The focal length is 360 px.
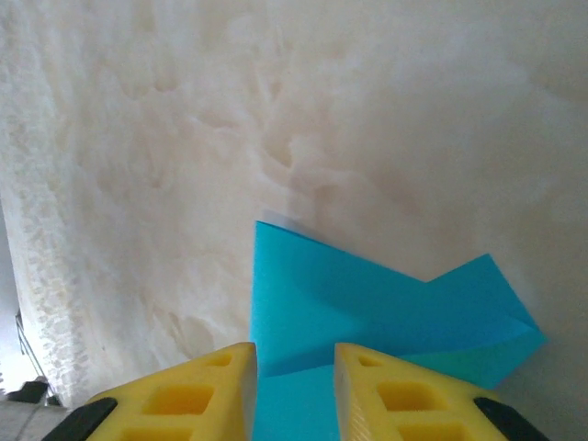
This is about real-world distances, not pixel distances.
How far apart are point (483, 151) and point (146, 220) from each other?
16.3cm

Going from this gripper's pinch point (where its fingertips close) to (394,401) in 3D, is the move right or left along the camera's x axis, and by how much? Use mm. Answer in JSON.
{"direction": "right", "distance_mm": 19}

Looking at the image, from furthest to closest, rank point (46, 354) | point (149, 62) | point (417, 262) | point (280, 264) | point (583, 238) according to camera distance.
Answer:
point (46, 354) > point (149, 62) > point (280, 264) > point (417, 262) > point (583, 238)

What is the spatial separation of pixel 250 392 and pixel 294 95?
0.08m

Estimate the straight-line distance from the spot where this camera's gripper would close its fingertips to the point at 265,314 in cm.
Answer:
3.2

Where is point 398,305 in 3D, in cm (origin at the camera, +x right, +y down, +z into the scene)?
(2.6, 2.0, 9.1)

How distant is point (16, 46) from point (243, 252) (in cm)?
32.5

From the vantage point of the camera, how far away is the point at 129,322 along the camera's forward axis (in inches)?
9.21

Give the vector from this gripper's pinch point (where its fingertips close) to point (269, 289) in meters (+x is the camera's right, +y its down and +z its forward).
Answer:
(-0.009, -0.013, 0.028)

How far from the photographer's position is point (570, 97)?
0.06 m

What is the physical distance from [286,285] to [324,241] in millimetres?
21

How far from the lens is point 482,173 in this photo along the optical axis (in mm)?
73

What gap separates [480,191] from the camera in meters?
0.07

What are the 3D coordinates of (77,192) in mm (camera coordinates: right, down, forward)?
(-158, -23, 261)

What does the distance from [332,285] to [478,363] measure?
0.134 ft

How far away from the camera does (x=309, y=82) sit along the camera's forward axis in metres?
0.10

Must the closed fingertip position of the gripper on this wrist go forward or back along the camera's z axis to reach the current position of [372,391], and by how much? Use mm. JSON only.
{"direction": "back", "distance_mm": 27}

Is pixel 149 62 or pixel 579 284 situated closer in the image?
pixel 579 284

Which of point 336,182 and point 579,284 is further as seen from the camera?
point 336,182

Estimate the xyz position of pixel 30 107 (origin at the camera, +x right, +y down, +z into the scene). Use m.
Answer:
(-0.230, -0.103, 0.312)

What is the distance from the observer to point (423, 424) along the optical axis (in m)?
0.06

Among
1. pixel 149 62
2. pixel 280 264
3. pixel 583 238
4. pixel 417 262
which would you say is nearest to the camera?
pixel 583 238

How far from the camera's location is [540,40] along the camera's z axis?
6.3cm

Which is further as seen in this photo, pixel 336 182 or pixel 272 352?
pixel 272 352

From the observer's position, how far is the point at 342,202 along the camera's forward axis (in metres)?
0.10

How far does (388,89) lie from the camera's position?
0.08 metres

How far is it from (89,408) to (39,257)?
41.8cm
